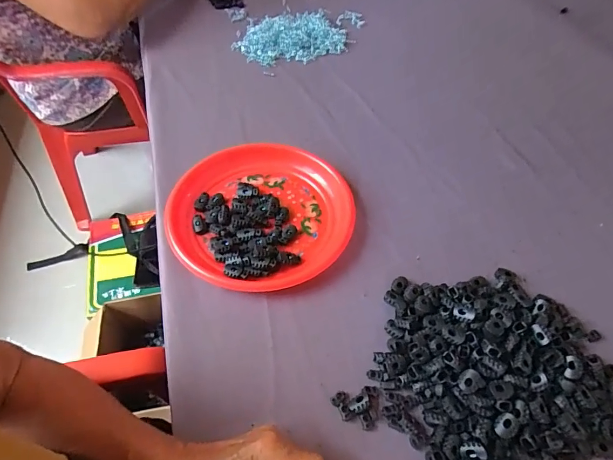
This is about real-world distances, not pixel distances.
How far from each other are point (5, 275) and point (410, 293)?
1175 mm

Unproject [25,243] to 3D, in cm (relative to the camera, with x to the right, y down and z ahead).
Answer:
(-78.1, 3.7, 109.4)

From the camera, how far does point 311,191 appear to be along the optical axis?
0.536 meters

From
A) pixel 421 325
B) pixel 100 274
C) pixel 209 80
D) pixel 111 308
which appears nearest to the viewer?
pixel 421 325

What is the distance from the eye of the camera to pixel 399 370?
0.387 metres

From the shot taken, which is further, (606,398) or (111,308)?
(111,308)

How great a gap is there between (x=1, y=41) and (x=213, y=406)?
2.785 ft

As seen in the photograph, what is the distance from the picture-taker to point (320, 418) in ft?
1.216

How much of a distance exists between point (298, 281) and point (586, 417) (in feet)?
0.990

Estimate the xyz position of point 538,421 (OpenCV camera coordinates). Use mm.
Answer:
(208, 172, 353)

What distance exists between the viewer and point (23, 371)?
0.327 metres

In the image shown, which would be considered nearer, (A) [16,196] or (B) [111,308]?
(B) [111,308]

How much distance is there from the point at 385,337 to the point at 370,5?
0.765 meters

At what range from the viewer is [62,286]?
3.694 ft

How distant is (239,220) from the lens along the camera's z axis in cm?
48.6

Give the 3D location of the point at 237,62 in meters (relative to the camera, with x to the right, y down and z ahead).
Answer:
(-0.129, -0.314, 0.739)

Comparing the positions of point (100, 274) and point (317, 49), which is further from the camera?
point (100, 274)

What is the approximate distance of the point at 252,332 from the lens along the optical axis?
42.1cm

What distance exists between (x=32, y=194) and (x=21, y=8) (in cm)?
48.9

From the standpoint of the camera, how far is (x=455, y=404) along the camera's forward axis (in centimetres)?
36.0

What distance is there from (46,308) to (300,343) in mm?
1046

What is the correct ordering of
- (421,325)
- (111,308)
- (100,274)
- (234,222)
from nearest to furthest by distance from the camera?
(421,325)
(234,222)
(111,308)
(100,274)

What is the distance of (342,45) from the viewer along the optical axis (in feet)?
2.524
